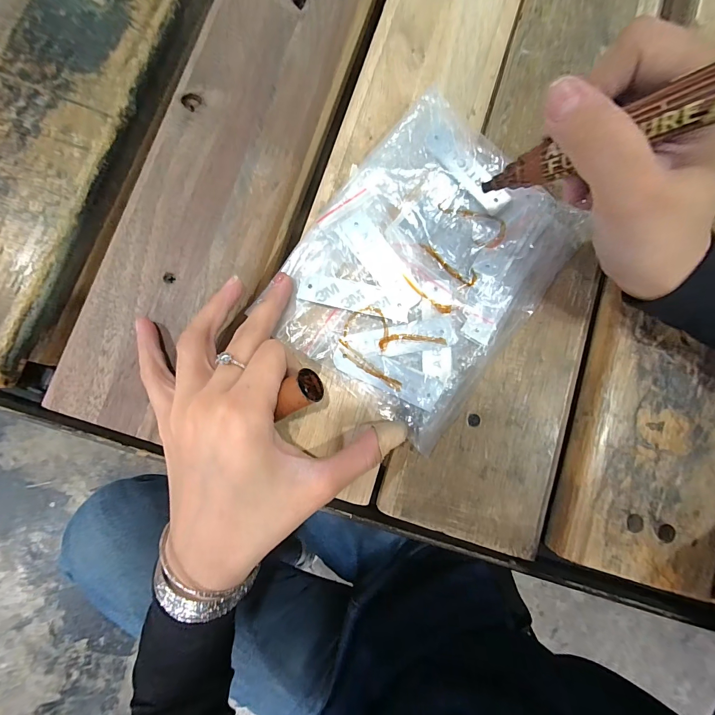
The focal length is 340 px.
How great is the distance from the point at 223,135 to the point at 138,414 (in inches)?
6.92

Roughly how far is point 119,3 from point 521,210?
282 millimetres

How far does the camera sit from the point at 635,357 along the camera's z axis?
198 millimetres

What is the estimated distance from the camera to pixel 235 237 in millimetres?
204

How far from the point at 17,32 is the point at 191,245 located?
0.559ft

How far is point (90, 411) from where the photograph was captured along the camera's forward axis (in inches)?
7.41

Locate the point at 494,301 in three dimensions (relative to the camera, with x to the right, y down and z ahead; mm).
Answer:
(83, -34, 205)

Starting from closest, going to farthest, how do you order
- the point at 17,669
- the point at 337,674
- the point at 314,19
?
the point at 314,19 < the point at 337,674 < the point at 17,669

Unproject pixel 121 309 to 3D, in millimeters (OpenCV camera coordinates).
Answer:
(-136, -28, 195)

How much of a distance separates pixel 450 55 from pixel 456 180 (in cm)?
9.5

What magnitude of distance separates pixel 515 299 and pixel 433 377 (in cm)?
7.1

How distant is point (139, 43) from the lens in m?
0.210

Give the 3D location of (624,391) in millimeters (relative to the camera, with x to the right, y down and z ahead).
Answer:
(155, 20, 196)

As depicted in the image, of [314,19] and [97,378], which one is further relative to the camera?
[314,19]

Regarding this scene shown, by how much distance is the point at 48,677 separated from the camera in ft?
2.264

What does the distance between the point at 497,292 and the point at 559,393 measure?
71 millimetres

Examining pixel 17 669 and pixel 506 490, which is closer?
pixel 506 490

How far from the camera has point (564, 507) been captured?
194 mm

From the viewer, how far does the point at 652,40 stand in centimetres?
11.7

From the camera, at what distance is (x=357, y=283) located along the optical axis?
0.650ft

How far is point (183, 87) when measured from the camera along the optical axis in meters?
0.213

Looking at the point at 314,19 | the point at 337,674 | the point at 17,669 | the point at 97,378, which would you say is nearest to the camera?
the point at 97,378
